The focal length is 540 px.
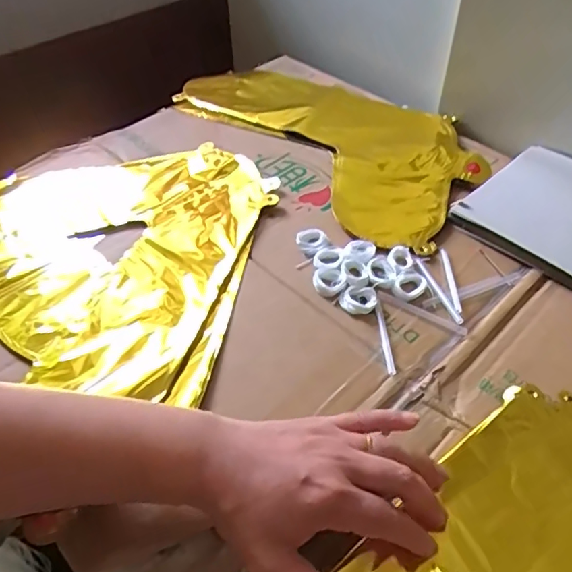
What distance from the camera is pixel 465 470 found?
0.36m

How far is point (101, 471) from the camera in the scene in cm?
29.5

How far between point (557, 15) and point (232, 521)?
24.81 inches

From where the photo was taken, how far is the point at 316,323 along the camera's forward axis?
0.45m

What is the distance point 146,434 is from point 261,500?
0.07m

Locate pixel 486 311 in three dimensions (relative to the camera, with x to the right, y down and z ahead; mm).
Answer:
(172, 22, 461)

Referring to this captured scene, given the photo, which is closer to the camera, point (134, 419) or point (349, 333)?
point (134, 419)

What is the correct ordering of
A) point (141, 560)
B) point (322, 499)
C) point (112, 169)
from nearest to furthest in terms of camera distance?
1. point (322, 499)
2. point (141, 560)
3. point (112, 169)

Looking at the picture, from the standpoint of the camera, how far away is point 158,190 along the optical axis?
0.57 metres

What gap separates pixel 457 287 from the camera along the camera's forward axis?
47.7 cm

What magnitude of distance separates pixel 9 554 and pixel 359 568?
0.36m

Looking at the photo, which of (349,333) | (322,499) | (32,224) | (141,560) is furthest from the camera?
(32,224)

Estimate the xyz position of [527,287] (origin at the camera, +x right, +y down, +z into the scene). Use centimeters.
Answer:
(21.7, 0.1, 48.1)

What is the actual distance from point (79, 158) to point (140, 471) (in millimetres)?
435

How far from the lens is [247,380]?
1.338 feet

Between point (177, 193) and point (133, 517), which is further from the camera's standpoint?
point (177, 193)

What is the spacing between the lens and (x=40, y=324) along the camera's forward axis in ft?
1.48

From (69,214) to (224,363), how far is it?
24.8 cm

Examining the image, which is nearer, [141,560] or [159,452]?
[159,452]

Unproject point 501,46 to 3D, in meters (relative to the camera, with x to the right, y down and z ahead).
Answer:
(0.251, -0.279, 0.624)

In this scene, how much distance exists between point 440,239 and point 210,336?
24.6 cm

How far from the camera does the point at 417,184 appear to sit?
0.58 metres

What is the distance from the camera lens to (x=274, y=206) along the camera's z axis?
1.808 feet
